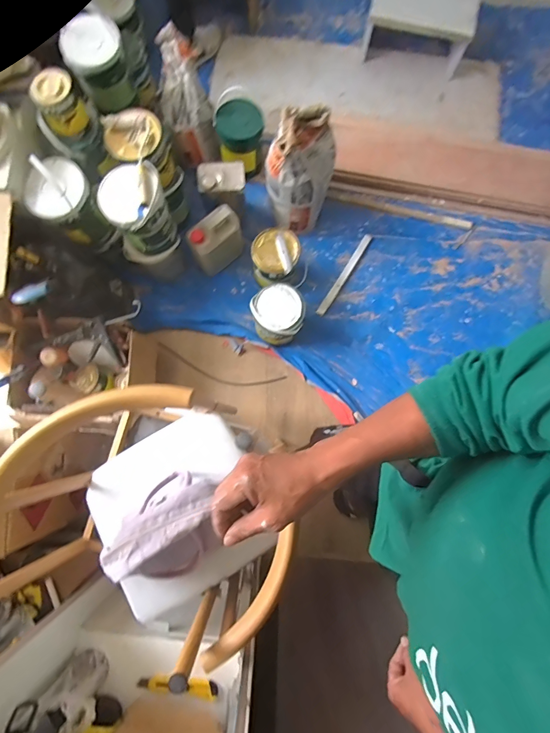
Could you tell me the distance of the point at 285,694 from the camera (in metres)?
0.687

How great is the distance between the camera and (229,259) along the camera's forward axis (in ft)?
4.739

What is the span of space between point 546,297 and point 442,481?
4.662ft

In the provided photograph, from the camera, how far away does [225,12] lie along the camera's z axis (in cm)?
155.3

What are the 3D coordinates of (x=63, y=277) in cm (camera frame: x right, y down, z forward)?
(-63.6, -26.8, 113.4)

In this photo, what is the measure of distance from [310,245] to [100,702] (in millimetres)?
1435

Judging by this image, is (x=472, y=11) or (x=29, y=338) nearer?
(x=29, y=338)

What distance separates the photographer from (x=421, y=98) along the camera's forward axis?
164.9 cm

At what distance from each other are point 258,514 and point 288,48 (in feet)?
6.492

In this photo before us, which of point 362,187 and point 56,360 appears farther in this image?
point 362,187

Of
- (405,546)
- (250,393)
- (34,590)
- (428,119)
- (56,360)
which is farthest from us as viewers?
(428,119)

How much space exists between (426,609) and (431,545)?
6.1cm

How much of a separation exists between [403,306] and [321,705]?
4.102 feet

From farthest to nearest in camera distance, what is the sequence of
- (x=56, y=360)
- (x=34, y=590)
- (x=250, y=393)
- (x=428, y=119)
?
(x=428, y=119) → (x=250, y=393) → (x=56, y=360) → (x=34, y=590)

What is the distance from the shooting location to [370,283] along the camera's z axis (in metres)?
1.507

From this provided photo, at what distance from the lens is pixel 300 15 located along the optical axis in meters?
1.703

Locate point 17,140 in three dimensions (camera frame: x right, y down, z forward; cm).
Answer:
(-67.4, -59.2, 98.7)

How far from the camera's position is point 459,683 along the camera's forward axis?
0.299 metres

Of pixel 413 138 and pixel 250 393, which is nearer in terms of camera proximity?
pixel 250 393

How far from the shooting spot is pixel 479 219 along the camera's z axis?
1.532m

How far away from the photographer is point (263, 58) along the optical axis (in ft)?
5.471

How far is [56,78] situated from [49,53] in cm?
28.0

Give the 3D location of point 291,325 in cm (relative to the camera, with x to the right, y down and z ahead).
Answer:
(5.1, -12.9, 117.6)
